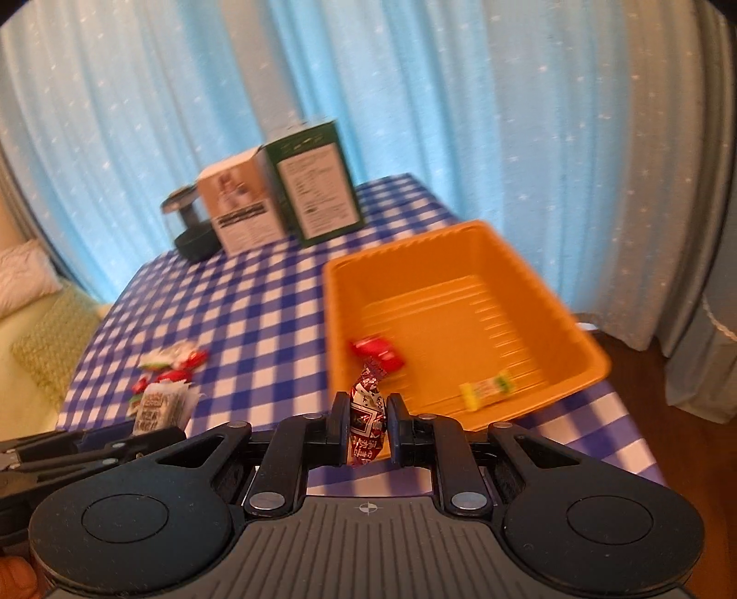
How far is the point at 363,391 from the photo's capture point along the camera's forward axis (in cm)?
13.4

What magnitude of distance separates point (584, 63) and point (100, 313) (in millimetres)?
1894

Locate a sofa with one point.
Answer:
(21,391)

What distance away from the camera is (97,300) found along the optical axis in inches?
49.80

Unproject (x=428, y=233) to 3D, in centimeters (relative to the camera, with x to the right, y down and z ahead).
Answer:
(7.6, -10.6, 41.9)

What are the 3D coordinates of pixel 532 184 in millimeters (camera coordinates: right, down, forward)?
(433, -352, 783)

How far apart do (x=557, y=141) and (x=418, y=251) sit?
60.6 centimetres

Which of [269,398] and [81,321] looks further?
[81,321]

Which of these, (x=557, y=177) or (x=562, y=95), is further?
(x=557, y=177)

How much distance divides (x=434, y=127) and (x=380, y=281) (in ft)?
1.864

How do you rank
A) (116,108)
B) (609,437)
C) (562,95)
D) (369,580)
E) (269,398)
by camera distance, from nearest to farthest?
1. (369,580)
2. (609,437)
3. (269,398)
4. (562,95)
5. (116,108)

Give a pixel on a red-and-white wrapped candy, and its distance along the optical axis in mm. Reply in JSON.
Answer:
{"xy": [366, 419], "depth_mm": 127}

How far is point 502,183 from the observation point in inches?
32.13

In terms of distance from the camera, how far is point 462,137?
2.484ft

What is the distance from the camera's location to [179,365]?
43.1cm

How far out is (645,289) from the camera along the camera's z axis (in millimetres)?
900

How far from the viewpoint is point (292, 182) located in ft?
1.747

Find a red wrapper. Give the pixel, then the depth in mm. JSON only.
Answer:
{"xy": [378, 353], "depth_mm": 310}

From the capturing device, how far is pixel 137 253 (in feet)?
3.567

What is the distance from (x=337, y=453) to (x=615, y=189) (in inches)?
43.68

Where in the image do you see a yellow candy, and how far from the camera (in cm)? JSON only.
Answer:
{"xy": [488, 390], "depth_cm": 29.4}
